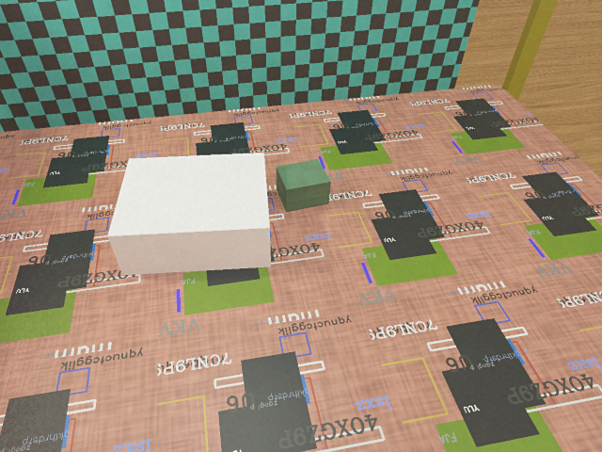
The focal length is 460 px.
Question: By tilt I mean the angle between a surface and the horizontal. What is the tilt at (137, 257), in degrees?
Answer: 90°

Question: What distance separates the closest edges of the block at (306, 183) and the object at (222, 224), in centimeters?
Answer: 1.8 centimetres

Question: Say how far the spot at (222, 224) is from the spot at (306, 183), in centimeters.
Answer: 16.4 centimetres

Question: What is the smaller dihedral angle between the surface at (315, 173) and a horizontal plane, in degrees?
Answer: 0°

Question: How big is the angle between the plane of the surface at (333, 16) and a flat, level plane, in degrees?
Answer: 90°

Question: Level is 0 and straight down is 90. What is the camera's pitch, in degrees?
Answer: 45°

